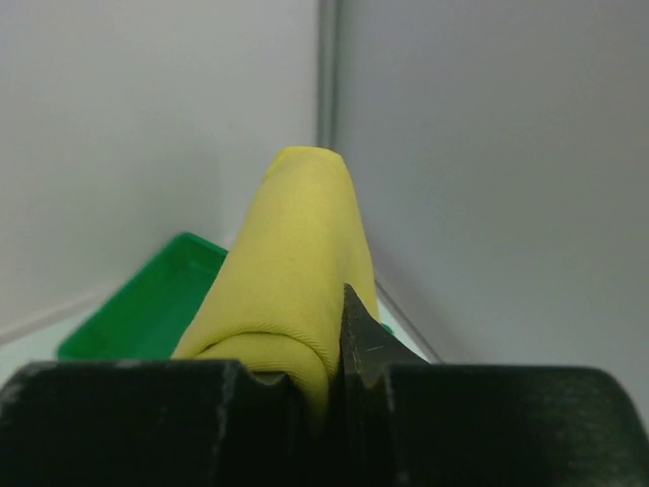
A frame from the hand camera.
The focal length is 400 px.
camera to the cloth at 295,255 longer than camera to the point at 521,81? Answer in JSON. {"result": false}
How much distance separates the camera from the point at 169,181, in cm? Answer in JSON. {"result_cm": 57.4}
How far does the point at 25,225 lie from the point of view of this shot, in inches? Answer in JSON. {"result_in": 19.7}
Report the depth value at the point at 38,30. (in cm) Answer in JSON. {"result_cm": 38.6}
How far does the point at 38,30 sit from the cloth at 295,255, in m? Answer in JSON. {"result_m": 0.449}
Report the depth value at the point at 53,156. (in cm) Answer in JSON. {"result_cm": 46.8}
